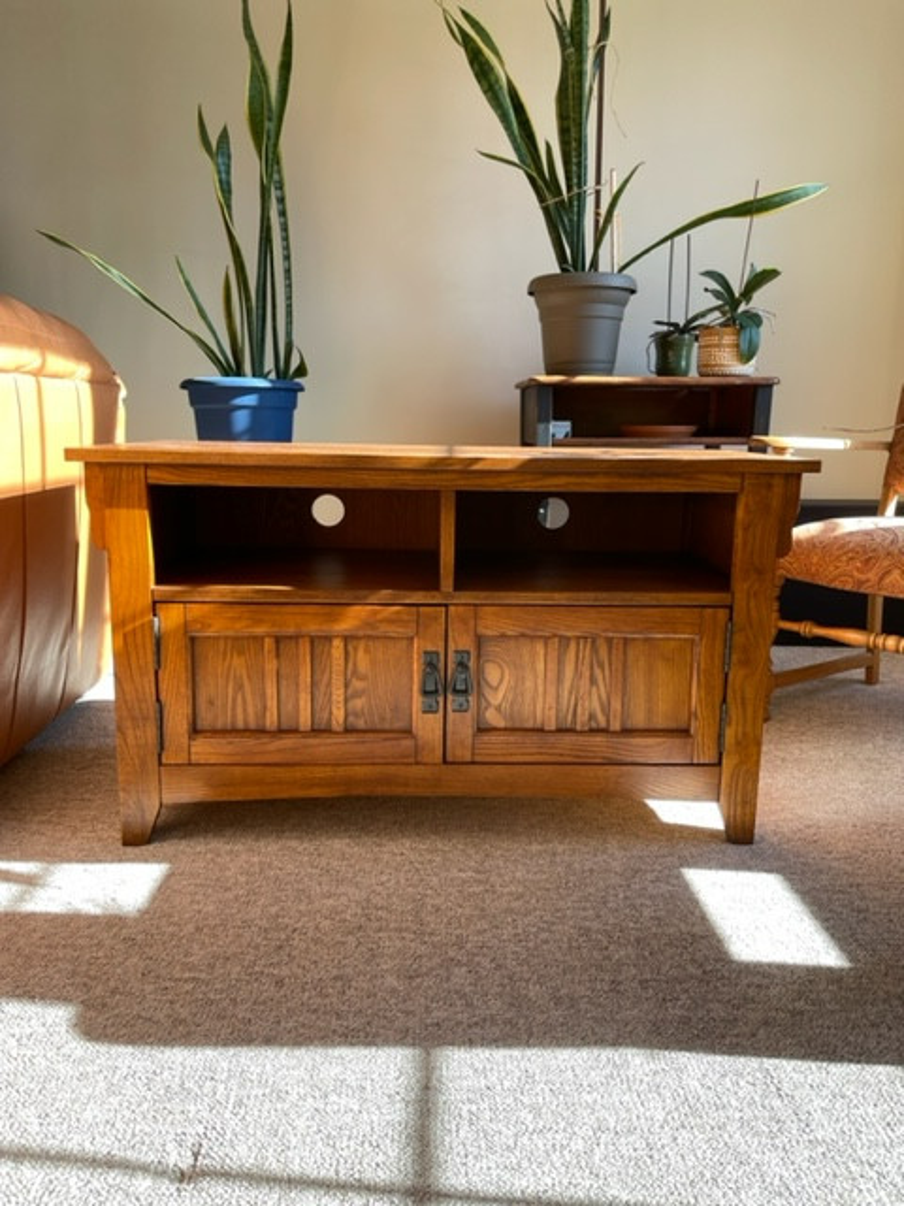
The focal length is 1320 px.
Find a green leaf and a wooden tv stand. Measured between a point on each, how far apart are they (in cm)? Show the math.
Green leaf: pixel (735, 213), depth ~ 263.4 cm
Wooden tv stand: pixel (441, 619), depth ~ 197.1 cm
Offset across the image ~ 98.9 cm
Depth offset = 263.4 - 197.1 = 66.3 cm
Total distance = sqrt(offset across the image**2 + depth offset**2) = sqrt(98.9**2 + 66.3**2) = 119.1 cm
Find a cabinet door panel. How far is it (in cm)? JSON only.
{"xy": [298, 683], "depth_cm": 199.2}
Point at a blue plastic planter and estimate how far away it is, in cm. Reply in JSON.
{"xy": [243, 407], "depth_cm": 282.1}
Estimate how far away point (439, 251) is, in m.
3.309
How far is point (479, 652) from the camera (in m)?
1.991
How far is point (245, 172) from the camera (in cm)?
325.8
